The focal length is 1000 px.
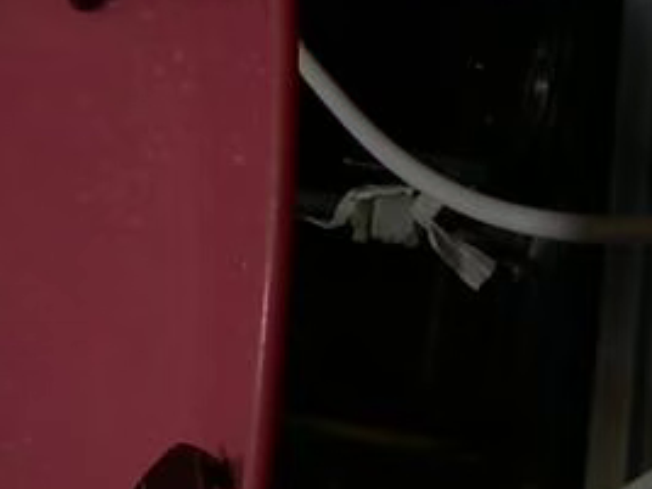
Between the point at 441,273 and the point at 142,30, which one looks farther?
the point at 441,273

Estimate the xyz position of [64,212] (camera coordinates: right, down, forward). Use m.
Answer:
(-0.043, -0.006, 0.161)

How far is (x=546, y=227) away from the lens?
0.398 m

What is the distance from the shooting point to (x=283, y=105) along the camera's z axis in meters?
0.088

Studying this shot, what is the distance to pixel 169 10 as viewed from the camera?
0.422ft

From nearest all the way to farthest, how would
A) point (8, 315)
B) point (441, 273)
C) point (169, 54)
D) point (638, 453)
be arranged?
point (169, 54), point (8, 315), point (638, 453), point (441, 273)

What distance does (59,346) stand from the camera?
16.0 centimetres

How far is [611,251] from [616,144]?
0.062 metres

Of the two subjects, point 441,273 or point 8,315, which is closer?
point 8,315

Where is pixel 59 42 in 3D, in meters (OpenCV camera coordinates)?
(-0.044, -0.033, 0.161)

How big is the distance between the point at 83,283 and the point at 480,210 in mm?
286

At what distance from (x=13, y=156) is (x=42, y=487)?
0.201 ft

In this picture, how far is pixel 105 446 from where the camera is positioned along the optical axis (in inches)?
5.66

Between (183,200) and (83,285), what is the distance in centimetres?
3.5

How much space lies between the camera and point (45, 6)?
164 millimetres

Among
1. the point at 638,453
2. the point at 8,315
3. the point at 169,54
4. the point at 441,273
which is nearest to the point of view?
the point at 169,54

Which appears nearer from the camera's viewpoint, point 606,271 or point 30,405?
point 30,405

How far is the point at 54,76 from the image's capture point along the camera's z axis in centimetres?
16.4

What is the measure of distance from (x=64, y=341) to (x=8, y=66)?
5.4cm

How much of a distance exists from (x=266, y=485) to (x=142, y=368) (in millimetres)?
55

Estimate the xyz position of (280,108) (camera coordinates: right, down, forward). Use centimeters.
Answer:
(-0.4, -1.2, 8.8)

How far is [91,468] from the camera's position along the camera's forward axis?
147 mm

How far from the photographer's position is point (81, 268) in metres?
0.154
